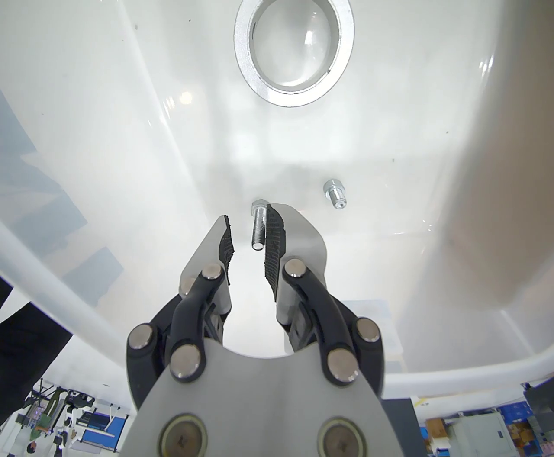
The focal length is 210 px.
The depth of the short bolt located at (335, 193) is 0.125 metres.
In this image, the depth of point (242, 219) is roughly 0.158 metres.
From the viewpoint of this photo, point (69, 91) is 0.108 metres away.
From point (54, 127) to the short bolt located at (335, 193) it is 0.173 metres.
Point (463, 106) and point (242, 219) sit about 0.149 metres from each other.
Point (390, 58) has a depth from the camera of 0.093 metres.
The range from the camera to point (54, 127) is 0.119 metres.
